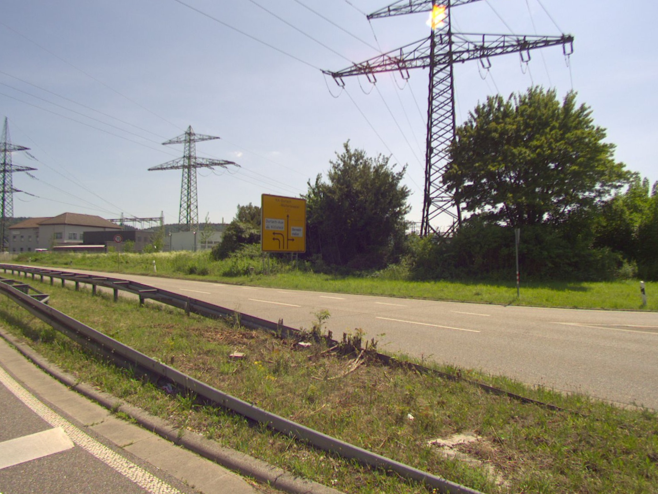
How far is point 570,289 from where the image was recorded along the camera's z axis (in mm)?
21237

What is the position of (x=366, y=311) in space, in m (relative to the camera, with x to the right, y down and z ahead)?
(1.14, 1.90, 13.47)

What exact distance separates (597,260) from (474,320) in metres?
16.4

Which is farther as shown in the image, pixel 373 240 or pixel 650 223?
pixel 373 240

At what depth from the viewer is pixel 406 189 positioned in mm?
34485

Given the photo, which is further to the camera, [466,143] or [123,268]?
[123,268]

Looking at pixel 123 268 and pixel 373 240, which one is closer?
pixel 373 240

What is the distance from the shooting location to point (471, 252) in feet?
80.5

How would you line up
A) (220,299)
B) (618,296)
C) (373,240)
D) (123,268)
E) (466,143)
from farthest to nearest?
(123,268) > (373,240) > (466,143) > (618,296) > (220,299)

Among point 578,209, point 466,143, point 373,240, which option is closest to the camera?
point 578,209

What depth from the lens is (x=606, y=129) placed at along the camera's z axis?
26.7 meters

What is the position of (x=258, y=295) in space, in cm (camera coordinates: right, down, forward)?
(-303, 202, 1888)

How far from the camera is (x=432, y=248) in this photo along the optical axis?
24.9 metres

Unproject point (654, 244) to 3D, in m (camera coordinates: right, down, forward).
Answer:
(18.50, -0.16, 26.12)

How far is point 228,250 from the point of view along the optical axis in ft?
135

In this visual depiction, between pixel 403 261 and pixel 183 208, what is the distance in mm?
58911

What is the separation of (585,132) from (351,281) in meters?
15.1

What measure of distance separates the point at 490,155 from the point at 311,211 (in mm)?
13382

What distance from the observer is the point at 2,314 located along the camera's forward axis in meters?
9.18

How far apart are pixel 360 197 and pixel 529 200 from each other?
413 inches

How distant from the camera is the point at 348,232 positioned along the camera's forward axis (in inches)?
1352

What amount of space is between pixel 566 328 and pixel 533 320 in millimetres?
1823

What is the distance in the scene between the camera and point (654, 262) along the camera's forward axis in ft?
85.5
